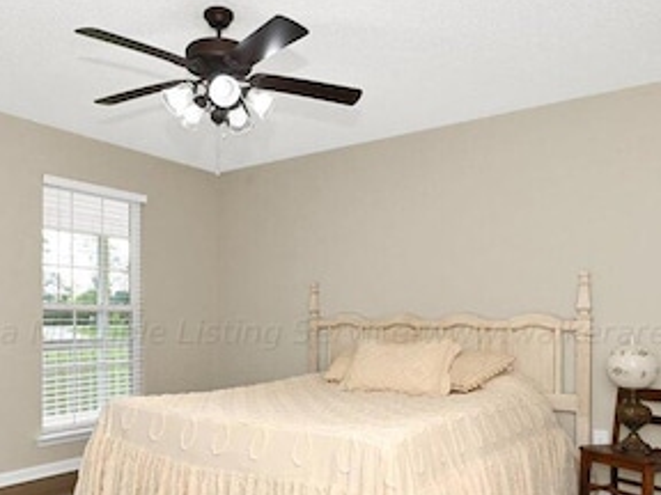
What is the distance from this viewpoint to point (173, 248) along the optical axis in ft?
17.1

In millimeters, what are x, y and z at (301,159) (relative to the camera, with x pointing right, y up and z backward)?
(-250, 689, -5243)

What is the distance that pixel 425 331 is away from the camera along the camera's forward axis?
439 cm

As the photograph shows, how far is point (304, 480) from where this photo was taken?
2.15m

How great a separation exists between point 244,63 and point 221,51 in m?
0.09

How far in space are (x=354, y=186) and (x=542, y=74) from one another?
5.44 feet

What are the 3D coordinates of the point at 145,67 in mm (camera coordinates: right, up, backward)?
(-1006, 948, -3482)

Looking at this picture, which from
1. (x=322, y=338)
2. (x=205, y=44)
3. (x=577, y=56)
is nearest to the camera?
(x=205, y=44)

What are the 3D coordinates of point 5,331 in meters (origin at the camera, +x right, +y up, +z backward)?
(-2.16, -0.56, -4.00)

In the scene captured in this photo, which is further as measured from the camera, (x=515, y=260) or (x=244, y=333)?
(x=244, y=333)

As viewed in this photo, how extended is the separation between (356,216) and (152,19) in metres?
2.34

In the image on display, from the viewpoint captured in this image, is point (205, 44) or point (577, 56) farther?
point (577, 56)

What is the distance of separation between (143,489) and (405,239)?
2698 mm

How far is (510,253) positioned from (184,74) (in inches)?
90.2

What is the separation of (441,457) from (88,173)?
3.45 metres

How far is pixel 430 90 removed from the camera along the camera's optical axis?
153 inches

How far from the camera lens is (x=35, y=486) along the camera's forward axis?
3.86 meters

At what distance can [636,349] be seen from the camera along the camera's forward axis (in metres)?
3.50

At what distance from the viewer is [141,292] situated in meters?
4.92

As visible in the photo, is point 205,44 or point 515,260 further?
point 515,260

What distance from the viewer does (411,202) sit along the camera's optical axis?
464 centimetres

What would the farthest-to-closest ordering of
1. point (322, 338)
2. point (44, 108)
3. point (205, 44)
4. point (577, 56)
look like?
point (322, 338)
point (44, 108)
point (577, 56)
point (205, 44)

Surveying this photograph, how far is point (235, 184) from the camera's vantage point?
5.62m
